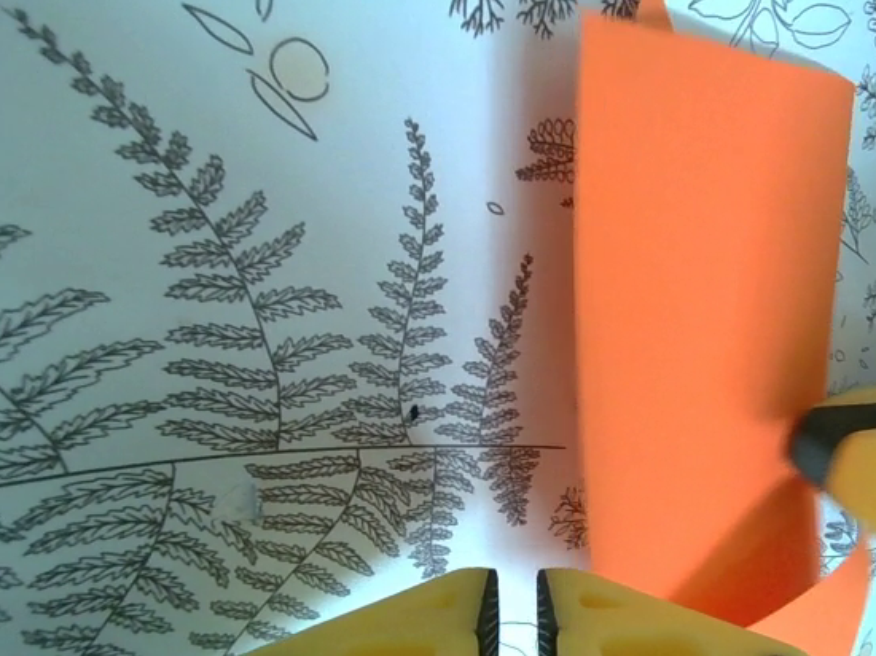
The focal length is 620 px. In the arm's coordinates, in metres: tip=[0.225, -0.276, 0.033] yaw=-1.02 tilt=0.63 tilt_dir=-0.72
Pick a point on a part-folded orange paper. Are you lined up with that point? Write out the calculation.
Part-folded orange paper: pixel (712, 147)
Going straight down, the gripper lands at: (455, 539)
Error right in the image ≈ 0.052 m
Error up in the image ≈ 0.066 m
Image right, in the arm's axes = (cos(yaw), sin(yaw)) = (cos(-1.02), sin(-1.02)) = (0.523, -0.852)
Image up, in the arm's axes = (-sin(yaw), cos(yaw)) = (0.852, 0.523)
Move = error right × image right + error up × image up = 0.052 × (0.523, -0.852) + 0.066 × (0.852, 0.523) = (0.083, -0.010) m
New position = tip + move = (0.225, -0.276) + (0.083, -0.010) = (0.308, -0.286) m
Length of the move = √(0.083² + (-0.010)²) = 0.084 m
Lined up (within 0.02 m)? 0.084 ≥ 0.02, so no
